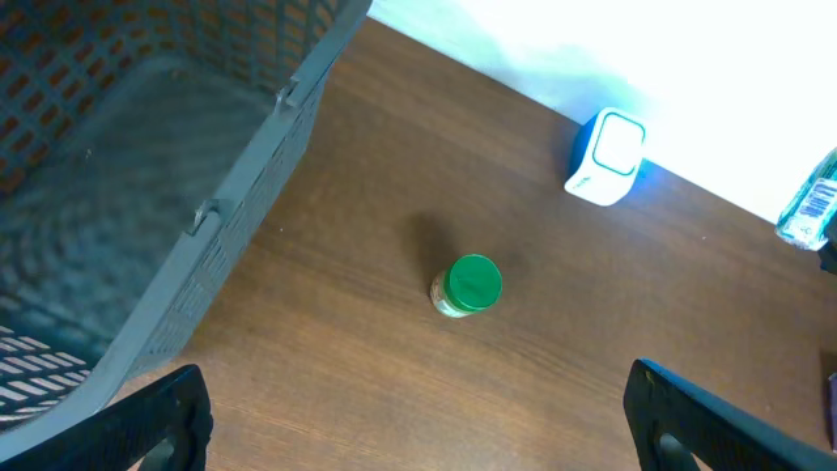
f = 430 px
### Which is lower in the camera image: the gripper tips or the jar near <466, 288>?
the gripper tips

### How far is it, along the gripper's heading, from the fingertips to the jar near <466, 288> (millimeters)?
344mm

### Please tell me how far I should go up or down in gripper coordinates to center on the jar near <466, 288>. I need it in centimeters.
19.7cm down

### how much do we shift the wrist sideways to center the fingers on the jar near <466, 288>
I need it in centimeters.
5.2cm to the right

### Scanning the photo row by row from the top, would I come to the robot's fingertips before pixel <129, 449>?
yes

